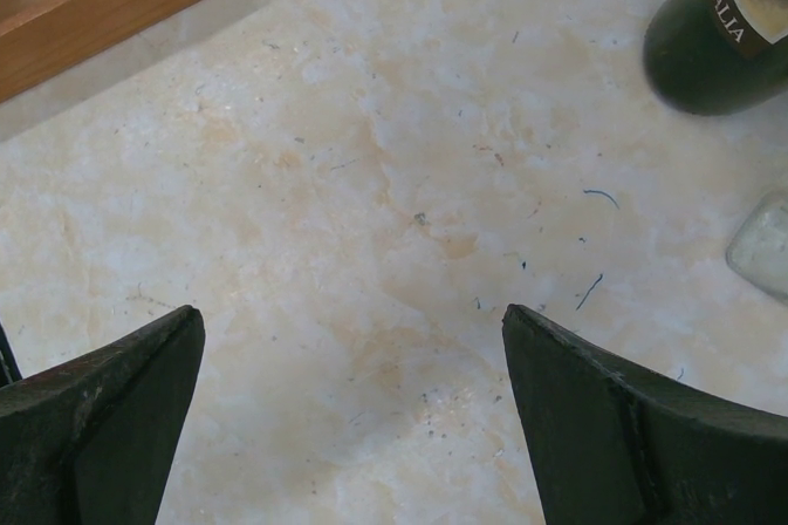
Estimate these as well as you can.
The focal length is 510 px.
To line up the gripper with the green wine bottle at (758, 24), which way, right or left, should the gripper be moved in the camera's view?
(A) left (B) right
B
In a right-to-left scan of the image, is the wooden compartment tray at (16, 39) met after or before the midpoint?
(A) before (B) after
B
